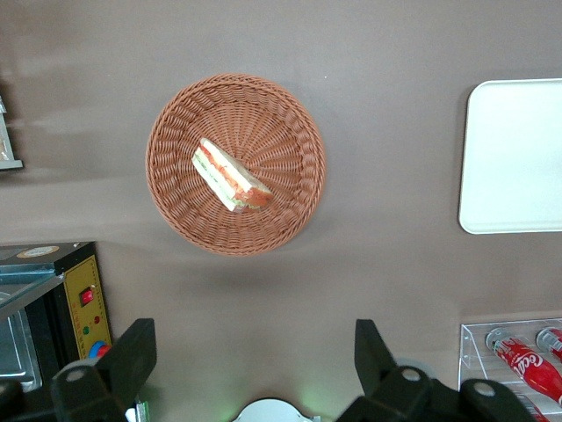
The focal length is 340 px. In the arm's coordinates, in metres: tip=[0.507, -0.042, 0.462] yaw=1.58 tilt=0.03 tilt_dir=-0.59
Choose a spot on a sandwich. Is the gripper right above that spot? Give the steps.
Sandwich: pixel (230, 175)
Going straight down, the gripper lands at: (278, 197)
Gap right in the picture ≈ -0.069 m
Gap up in the picture ≈ 0.048 m
Picture right, in the arm's axes = (cos(yaw), sin(yaw)) = (cos(1.58), sin(1.58)) = (-0.009, 1.000)
Picture up, in the arm's axes = (-sin(yaw), cos(yaw)) = (-1.000, -0.009)
Move = gap right × picture right + gap up × picture up = -0.069 × (-0.009, 1.000) + 0.048 × (-1.000, -0.009) = (-0.047, -0.069) m
New position = tip + move = (0.507, -0.042) + (-0.047, -0.069) = (0.460, -0.111) m
Length of the move = √((-0.047)² + (-0.069)²) = 0.083 m
Lined up (within 0.02 m)? 0.083 ≥ 0.02, so no
